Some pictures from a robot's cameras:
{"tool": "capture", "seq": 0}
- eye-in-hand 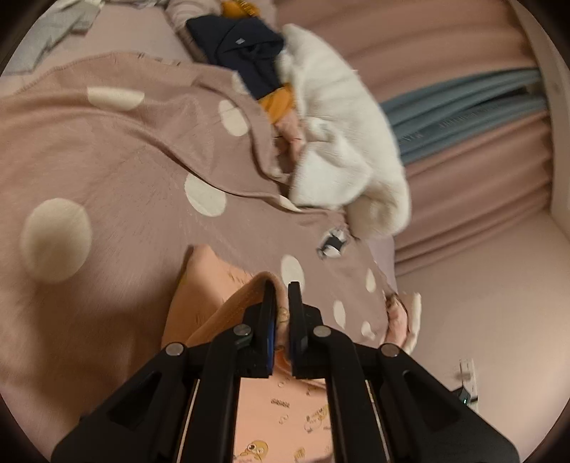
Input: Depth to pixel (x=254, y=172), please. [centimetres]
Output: Approx. 33.8 centimetres.
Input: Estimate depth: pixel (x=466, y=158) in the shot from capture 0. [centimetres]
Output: Approx. 91.2 centimetres.
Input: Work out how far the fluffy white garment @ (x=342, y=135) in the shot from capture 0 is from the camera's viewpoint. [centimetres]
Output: Approx. 38.4 centimetres.
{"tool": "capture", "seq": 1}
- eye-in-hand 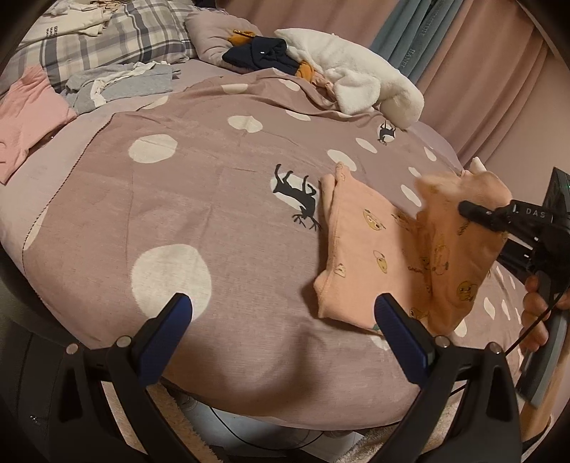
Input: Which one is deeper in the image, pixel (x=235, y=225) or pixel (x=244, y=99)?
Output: Pixel (x=244, y=99).
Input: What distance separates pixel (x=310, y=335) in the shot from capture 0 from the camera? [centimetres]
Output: Approx. 7.6 centimetres.
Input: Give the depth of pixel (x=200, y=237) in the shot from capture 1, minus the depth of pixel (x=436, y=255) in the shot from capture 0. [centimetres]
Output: -121.6 centimetres.
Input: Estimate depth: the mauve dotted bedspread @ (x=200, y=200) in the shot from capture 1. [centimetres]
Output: Approx. 19.8 centimetres.
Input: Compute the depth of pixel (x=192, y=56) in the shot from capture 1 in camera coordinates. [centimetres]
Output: Approx. 54.7 centimetres.
